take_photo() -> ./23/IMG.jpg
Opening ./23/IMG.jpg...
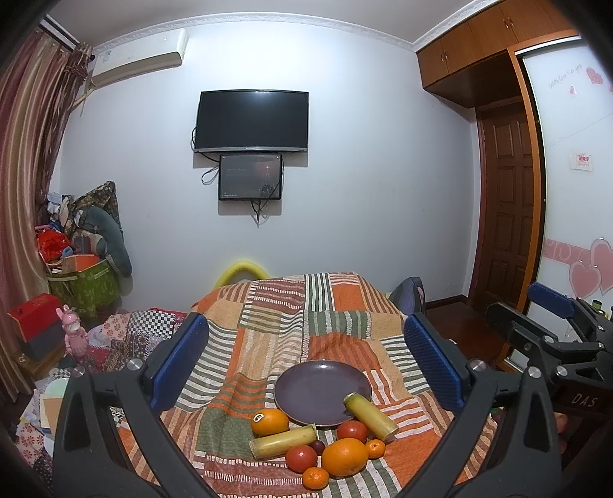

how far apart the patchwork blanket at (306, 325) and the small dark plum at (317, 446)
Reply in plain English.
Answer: It comes to 0.41 meters.
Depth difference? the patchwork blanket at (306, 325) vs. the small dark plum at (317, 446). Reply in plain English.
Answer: About 0.40 meters.
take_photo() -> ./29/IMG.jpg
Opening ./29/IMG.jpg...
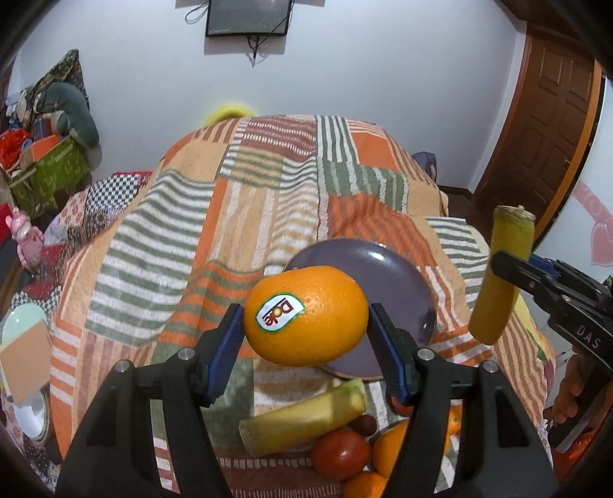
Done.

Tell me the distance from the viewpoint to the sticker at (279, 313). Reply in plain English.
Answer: I'd estimate 0.09 meters.
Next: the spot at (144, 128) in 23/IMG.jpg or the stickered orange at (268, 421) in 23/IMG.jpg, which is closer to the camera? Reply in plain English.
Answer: The stickered orange at (268, 421) in 23/IMG.jpg is the nearer one.
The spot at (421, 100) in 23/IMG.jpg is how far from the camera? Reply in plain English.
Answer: Maybe 1.59 meters.
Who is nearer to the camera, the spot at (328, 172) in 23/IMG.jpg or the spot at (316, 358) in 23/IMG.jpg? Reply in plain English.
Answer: I'd say the spot at (316, 358) in 23/IMG.jpg.
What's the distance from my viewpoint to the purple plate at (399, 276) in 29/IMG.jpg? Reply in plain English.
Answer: The purple plate at (399, 276) in 29/IMG.jpg sits about 0.30 meters away.
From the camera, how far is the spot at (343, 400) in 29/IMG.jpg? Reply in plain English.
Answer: The spot at (343, 400) in 29/IMG.jpg sits about 0.16 meters away.
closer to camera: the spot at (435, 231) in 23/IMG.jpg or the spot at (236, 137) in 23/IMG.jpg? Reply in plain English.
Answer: The spot at (236, 137) in 23/IMG.jpg is the nearer one.
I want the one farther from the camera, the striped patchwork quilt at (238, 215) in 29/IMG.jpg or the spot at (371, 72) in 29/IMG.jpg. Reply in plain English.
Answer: That's the spot at (371, 72) in 29/IMG.jpg.
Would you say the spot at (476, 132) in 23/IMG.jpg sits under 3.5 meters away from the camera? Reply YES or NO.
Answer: YES
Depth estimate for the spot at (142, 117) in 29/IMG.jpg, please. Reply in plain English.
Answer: 0.92 meters.
